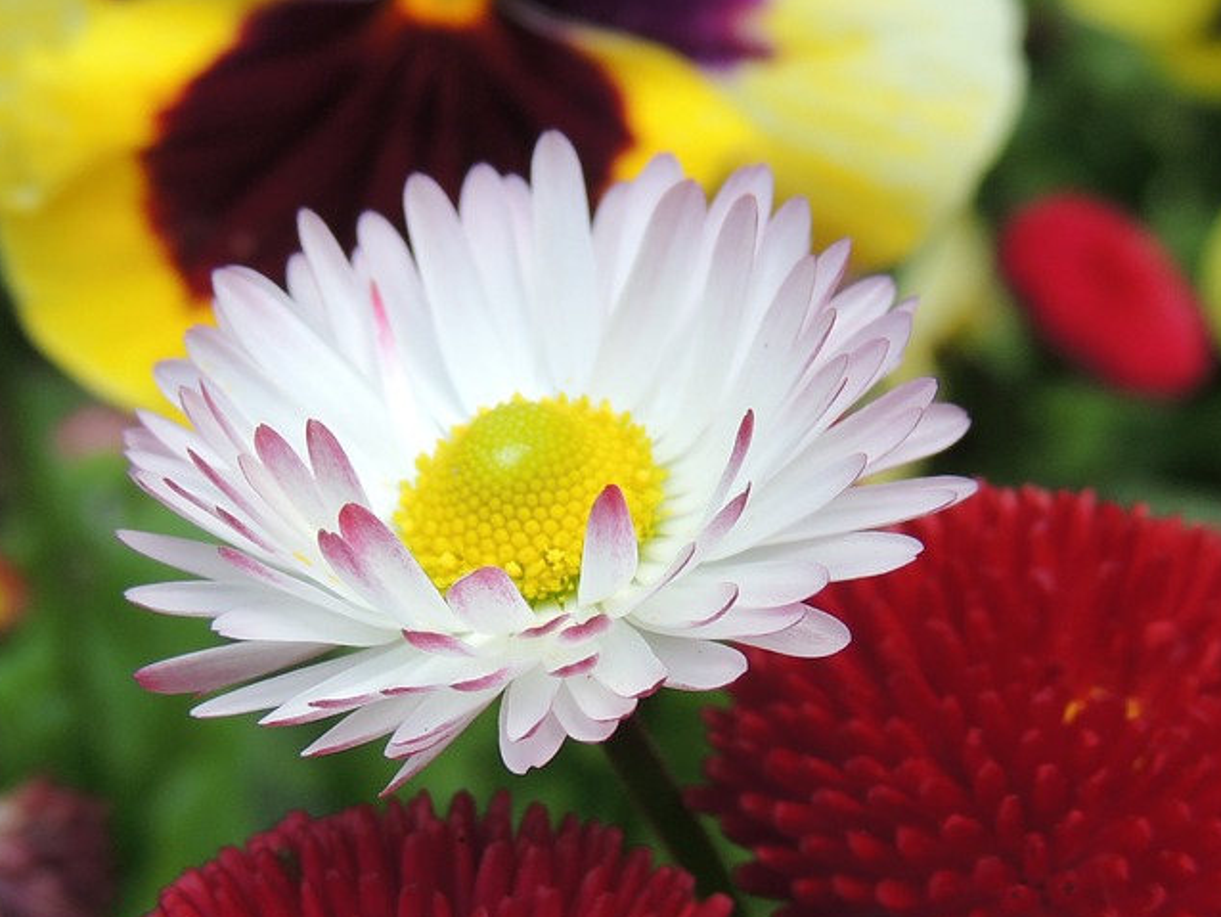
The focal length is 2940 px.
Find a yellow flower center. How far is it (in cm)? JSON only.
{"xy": [527, 492], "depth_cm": 14.9}
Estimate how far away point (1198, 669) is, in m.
0.15
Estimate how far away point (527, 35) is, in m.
0.21
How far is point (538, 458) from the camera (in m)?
0.15
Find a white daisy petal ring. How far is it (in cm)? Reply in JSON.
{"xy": [529, 460], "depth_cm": 15.0}
